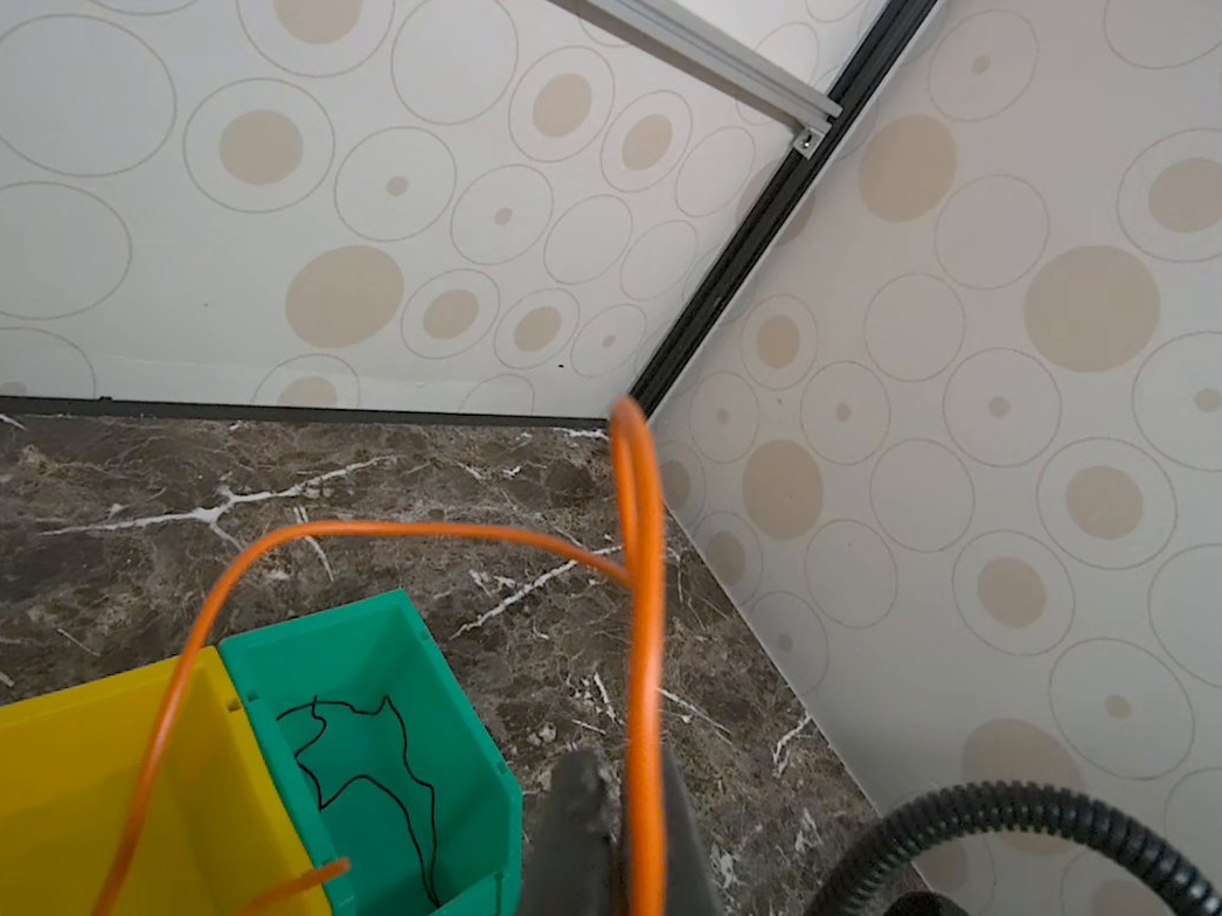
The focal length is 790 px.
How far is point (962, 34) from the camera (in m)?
0.788
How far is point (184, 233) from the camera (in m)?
0.588
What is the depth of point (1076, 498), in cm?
68.9
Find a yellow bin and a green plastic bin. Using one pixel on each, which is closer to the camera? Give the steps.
Yellow bin: at (32, 768), depth ≈ 36.7 cm
Green plastic bin: at (398, 788), depth ≈ 48.9 cm
Comparison: 36.7 < 48.9
Answer: yellow bin
